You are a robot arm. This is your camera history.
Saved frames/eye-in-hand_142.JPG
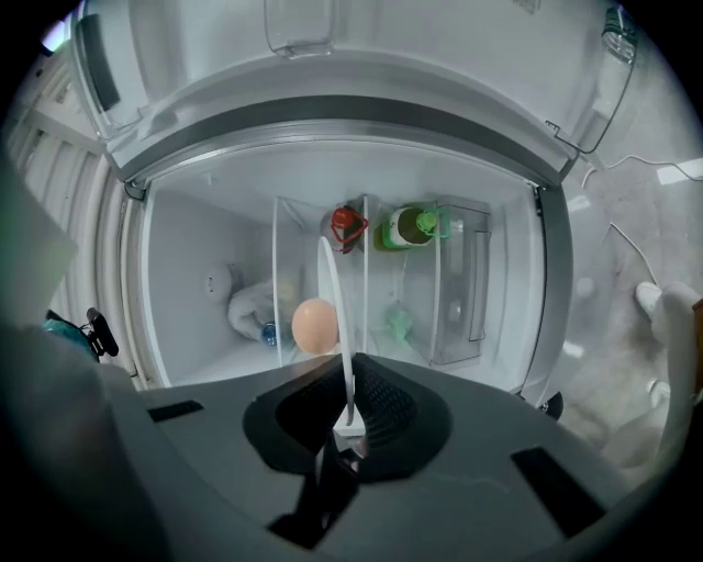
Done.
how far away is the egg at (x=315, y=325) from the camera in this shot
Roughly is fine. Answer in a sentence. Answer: The z-distance from the camera to the egg at (x=315, y=325) is 0.13 meters.
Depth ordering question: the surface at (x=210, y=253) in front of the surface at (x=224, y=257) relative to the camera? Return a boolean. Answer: true
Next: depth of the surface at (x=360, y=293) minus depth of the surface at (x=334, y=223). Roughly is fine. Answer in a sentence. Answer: With the surface at (x=334, y=223) set to zero depth, the surface at (x=360, y=293) sits at 0.33 meters.
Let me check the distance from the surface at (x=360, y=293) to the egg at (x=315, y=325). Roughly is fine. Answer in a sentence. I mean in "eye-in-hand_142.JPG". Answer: In the real scene, the surface at (x=360, y=293) and the egg at (x=315, y=325) are separated by 0.50 meters, point to point.
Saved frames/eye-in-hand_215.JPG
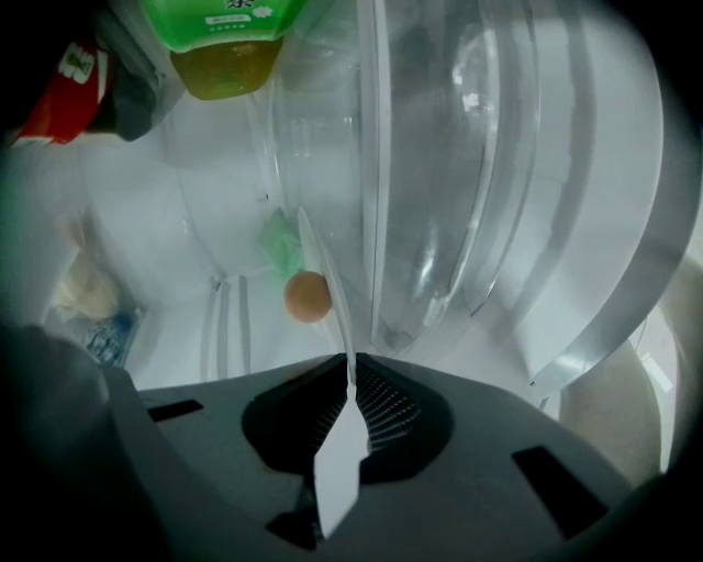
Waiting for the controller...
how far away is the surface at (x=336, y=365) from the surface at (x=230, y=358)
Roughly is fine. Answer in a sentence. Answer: Measured point to point, the surface at (x=230, y=358) and the surface at (x=336, y=365) are 0.16 meters apart.
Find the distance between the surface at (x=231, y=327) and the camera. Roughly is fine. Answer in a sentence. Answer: From the look of it, the surface at (x=231, y=327) is 0.20 meters from the camera.
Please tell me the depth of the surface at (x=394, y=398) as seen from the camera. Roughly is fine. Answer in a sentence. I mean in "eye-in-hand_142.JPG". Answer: The surface at (x=394, y=398) appears at a camera distance of 0.07 meters.
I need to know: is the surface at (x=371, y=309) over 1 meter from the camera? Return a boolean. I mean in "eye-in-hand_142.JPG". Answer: false
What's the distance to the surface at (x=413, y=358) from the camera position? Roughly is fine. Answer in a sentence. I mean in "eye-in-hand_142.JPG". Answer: From where the picture was taken, the surface at (x=413, y=358) is about 0.41 meters away.
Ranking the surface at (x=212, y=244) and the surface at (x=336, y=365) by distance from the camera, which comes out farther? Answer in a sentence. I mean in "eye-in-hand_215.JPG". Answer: Ranking the surface at (x=212, y=244) and the surface at (x=336, y=365) by depth, the farther comes out as the surface at (x=212, y=244).
